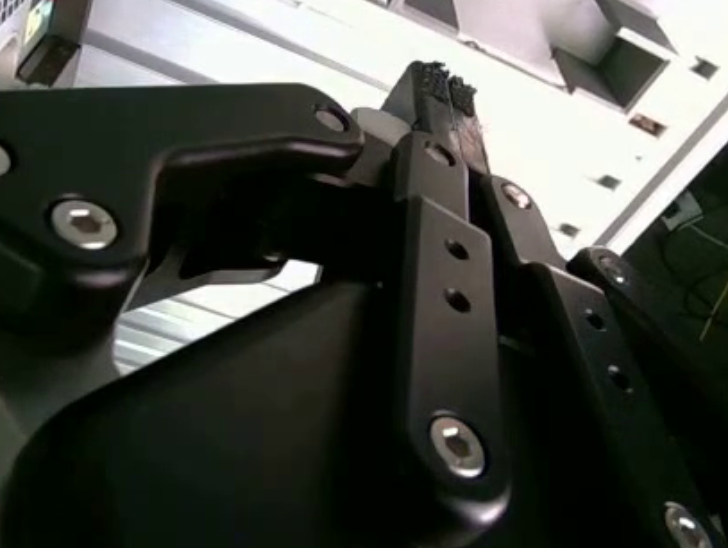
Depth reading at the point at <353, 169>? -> 4.8 inches
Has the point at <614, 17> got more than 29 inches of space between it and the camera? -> no
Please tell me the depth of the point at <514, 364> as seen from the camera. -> 4.0 inches
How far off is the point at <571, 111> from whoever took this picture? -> 14.7 inches
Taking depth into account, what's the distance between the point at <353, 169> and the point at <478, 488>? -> 2.7 inches
